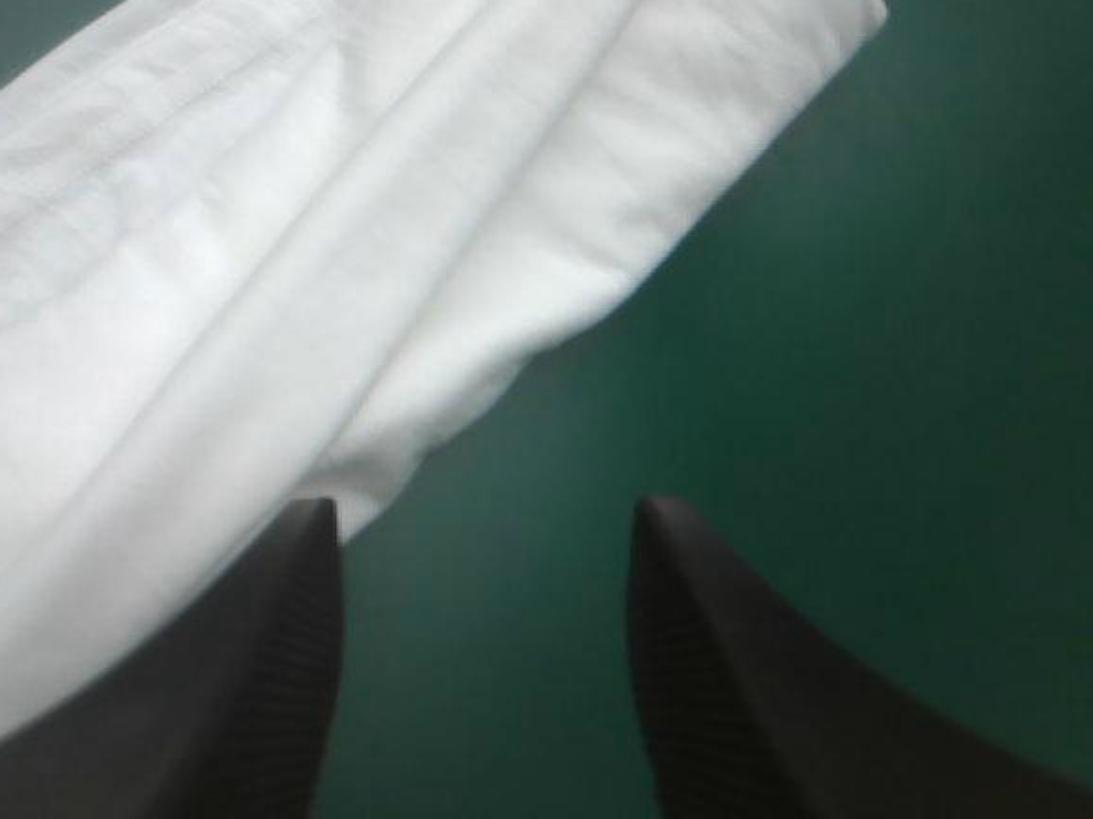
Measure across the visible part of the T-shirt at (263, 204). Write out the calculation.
Actual span ≈ 14.6 cm
Endpoints: (127, 0), (427, 450)
Span in pixels = √((427 - 127)² + (450 - 0)²) = 541 px
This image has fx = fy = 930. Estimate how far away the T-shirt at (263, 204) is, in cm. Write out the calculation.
Depth = focal length × actual span / span in pixels = 930 × 14.6 / 541 = 25.1 cm
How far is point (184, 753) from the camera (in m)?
0.066
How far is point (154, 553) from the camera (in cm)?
21.0
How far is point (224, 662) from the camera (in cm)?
7.9
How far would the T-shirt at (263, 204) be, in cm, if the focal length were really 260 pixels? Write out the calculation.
Depth = focal length × actual span / span in pixels = 260 × 14.6 / 541 = 7.0 cm
